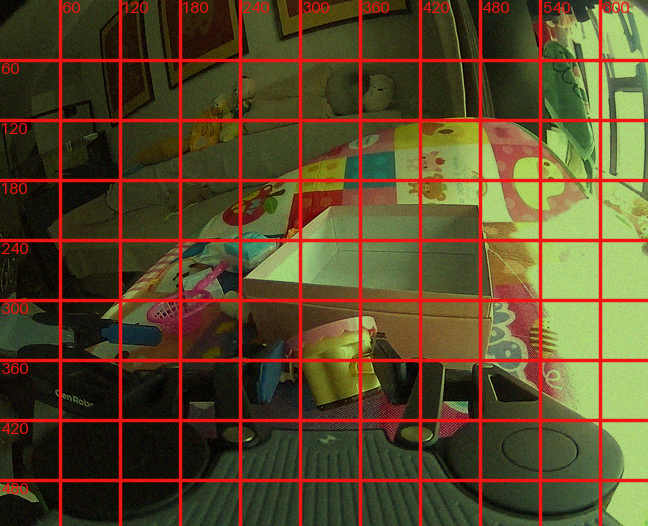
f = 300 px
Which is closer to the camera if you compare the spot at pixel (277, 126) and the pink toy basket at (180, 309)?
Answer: pink toy basket at (180, 309)
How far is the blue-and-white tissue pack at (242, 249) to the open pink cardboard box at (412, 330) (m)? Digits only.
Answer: 0.276
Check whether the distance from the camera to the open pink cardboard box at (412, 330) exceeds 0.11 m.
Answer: Yes.
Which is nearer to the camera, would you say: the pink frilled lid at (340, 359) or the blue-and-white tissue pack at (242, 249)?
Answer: pink frilled lid
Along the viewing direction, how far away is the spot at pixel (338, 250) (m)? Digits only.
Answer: 0.434
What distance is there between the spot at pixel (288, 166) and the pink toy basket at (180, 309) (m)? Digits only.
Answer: 1.160
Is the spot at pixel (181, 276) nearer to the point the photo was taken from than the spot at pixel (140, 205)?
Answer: Yes.
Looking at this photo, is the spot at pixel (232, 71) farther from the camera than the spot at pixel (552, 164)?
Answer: Yes.
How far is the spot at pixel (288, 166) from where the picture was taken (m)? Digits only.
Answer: 1.370
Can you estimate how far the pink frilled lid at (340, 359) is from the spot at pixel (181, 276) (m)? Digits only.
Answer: 0.412
